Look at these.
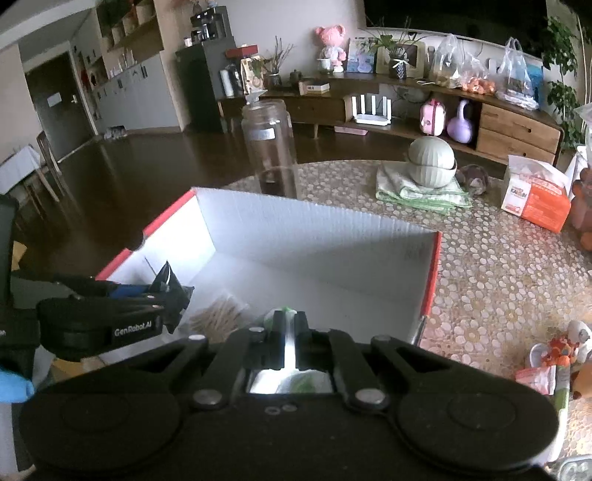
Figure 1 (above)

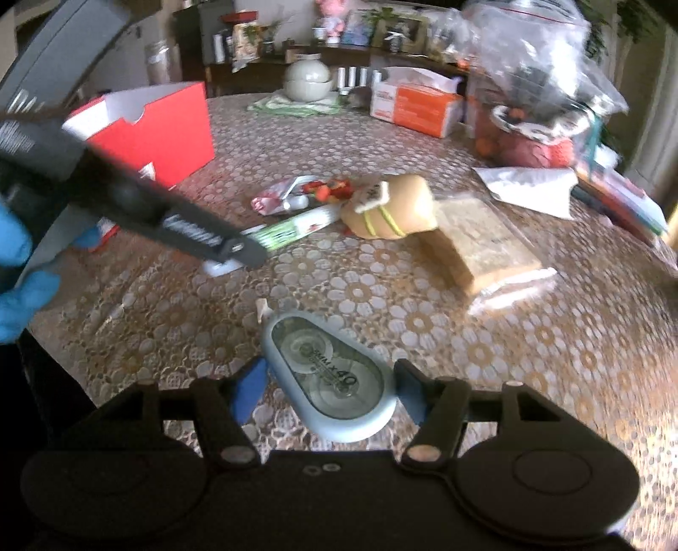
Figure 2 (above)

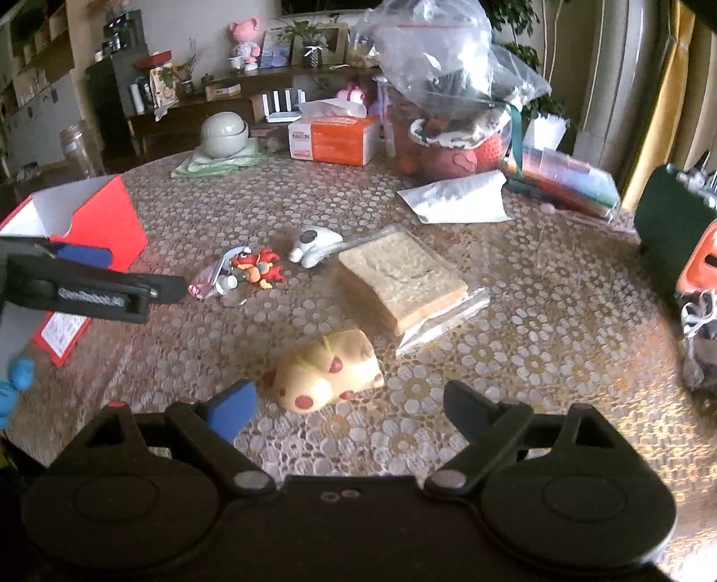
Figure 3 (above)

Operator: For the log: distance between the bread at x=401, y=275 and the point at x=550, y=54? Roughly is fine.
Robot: 164 cm
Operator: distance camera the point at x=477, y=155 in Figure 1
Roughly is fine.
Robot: 122 cm
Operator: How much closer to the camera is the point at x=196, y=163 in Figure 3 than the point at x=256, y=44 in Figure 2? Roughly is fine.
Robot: 131 cm
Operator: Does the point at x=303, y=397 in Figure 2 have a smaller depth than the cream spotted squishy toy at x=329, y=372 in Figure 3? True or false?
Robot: True
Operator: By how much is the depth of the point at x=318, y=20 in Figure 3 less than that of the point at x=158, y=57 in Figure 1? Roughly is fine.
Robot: 66 cm
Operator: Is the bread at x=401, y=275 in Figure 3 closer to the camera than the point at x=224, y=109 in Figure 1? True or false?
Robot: True
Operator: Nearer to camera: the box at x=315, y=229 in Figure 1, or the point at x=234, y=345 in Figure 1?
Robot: The point at x=234, y=345 in Figure 1
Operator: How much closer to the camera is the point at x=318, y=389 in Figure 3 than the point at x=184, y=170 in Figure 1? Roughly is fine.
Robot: 172 cm
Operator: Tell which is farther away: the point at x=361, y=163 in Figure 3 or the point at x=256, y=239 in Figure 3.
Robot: The point at x=361, y=163 in Figure 3
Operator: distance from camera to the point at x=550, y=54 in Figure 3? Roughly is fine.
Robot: 102 cm
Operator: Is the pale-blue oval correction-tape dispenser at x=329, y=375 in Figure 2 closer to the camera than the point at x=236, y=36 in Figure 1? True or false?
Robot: True
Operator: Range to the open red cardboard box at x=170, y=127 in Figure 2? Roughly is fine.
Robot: 28 cm
